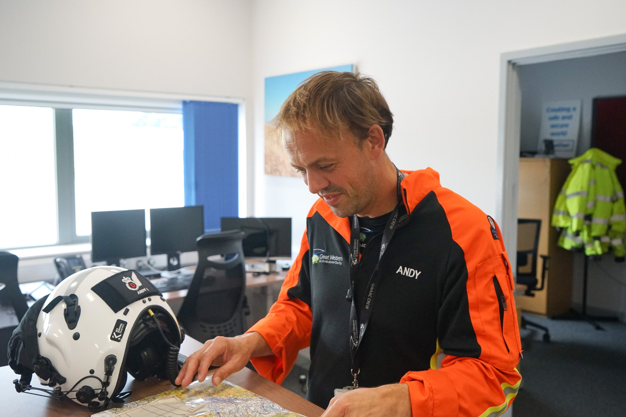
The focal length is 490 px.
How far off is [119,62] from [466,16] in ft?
8.85

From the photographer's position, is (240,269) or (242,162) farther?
(242,162)

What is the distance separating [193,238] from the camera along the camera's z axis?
13.1 ft

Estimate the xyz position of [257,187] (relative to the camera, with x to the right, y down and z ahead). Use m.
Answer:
(-0.55, -0.21, 4.91)

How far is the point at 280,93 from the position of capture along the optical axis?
4.46 m

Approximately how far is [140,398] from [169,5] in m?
3.83

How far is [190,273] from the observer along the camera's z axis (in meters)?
3.84

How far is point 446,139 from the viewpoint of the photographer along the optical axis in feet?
10.6

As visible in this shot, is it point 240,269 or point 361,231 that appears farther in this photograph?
point 240,269

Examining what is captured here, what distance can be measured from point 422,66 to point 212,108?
2.13m

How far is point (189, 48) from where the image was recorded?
4.38m

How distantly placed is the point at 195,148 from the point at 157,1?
1.27 metres

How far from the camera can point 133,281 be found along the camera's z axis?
128 cm

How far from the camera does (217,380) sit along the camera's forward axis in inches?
48.7

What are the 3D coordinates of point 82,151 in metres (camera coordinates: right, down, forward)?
(-1.98, -0.49, 4.24)

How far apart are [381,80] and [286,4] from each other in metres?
1.42

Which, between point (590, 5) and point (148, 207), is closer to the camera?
point (590, 5)

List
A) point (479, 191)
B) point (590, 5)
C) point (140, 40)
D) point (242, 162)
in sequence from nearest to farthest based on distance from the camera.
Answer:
point (590, 5), point (479, 191), point (140, 40), point (242, 162)

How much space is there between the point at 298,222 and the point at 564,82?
11.0ft

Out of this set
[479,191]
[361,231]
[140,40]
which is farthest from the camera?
[140,40]

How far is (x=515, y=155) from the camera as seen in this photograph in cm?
298

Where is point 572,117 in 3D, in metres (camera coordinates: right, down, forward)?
(2.79, -0.97, 5.29)

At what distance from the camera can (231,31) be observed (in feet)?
15.3
